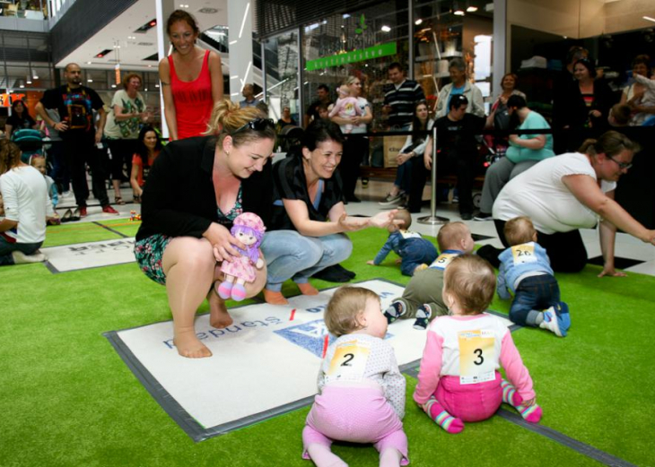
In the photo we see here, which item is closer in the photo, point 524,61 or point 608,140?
point 608,140

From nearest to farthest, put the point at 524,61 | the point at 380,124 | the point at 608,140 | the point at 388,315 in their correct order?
the point at 388,315, the point at 608,140, the point at 524,61, the point at 380,124

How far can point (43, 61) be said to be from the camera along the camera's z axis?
21.4 m

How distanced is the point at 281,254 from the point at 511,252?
1.14m

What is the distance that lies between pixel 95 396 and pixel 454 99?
202 inches

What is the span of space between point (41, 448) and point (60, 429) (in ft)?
0.34

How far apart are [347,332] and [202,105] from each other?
8.37 ft

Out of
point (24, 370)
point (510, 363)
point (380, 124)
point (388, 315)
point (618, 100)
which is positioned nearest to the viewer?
point (510, 363)

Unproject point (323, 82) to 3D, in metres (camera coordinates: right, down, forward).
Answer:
(-0.07, -2.75, 10.40)

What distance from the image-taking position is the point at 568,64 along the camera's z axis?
19.5 feet

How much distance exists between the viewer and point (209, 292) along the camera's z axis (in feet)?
8.46

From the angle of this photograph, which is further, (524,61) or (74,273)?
(524,61)

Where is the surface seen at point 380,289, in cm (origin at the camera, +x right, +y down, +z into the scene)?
(30, 31, 315)

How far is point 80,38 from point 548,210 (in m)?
17.8

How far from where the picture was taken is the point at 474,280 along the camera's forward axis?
64.7 inches

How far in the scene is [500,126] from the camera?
242 inches

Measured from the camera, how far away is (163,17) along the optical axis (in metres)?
8.39

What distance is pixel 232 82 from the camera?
8.50 m

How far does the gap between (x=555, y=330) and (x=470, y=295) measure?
3.17ft

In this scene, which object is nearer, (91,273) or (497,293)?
(497,293)

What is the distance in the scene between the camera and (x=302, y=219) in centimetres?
281

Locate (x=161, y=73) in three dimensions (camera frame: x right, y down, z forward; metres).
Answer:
(-1.08, -1.05, 3.71)

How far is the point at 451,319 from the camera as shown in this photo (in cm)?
167
